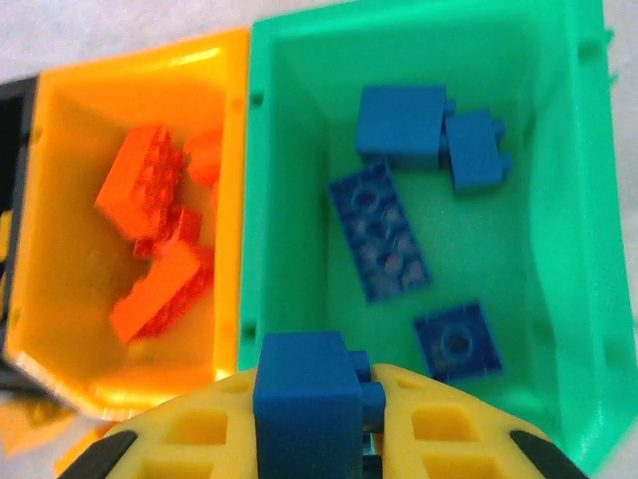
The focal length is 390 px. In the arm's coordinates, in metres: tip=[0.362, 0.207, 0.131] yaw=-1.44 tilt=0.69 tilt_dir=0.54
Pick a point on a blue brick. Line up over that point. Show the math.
Blue brick: at (307, 404)
Going straight down, the gripper lands at: (320, 388)
Error right in the picture ≈ 0.005 m (measured in the arm's xy plane; from this camera angle, the point appears left of the landing spot)
Error up in the picture ≈ 0.002 m
Picture right, in the arm's axes = (cos(yaw), sin(yaw)) = (cos(-1.44), sin(-1.44)) = (0.130, -0.991)
Picture up, in the arm's axes = (-sin(yaw), cos(yaw)) = (0.991, 0.130)
Move = error right × picture right + error up × picture up = 0.005 × (0.130, -0.991) + 0.002 × (0.991, 0.130) = (0.003, -0.005) m
New position = tip + move = (0.362, 0.207) + (0.003, -0.005) = (0.365, 0.202) m
Distance to move = √(0.003² + (-0.005)²) = 0.006 m
Lined up to begin with (within 0.02 m)? 0.006 < 0.02, so yes
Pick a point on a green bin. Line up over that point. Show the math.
Green bin: at (558, 259)
Going straight down, the gripper lands at: (320, 388)
Error right in the picture ≈ 0.067 m
Error up in the picture ≈ 0.035 m
Picture right, in the arm's axes = (cos(yaw), sin(yaw)) = (cos(-1.44), sin(-1.44)) = (0.130, -0.991)
Picture up, in the arm's axes = (-sin(yaw), cos(yaw)) = (0.991, 0.130)
Move = error right × picture right + error up × picture up = 0.067 × (0.130, -0.991) + 0.035 × (0.991, 0.130) = (0.043, -0.062) m
New position = tip + move = (0.362, 0.207) + (0.043, -0.062) = (0.405, 0.145) m
Distance to move = √(0.043² + (-0.062)²) = 0.075 m
Lined up to begin with (within 0.02 m)? 0.075 ≥ 0.02, so no
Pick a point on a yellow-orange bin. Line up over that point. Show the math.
Yellow-orange bin: at (60, 200)
Going straight down, the gripper lands at: (320, 388)
Error right in the picture ≈ -0.152 m
Error up in the picture ≈ 0.073 m
Picture right, in the arm's axes = (cos(yaw), sin(yaw)) = (cos(-1.44), sin(-1.44)) = (0.130, -0.991)
Picture up, in the arm's axes = (-sin(yaw), cos(yaw)) = (0.991, 0.130)
Move = error right × picture right + error up × picture up = -0.152 × (0.130, -0.991) + 0.073 × (0.991, 0.130) = (0.053, 0.160) m
New position = tip + move = (0.362, 0.207) + (0.053, 0.160) = (0.415, 0.367) m
Distance to move = √(0.053² + 0.160²) = 0.169 m
Lined up to begin with (within 0.02 m)? 0.169 ≥ 0.02, so no
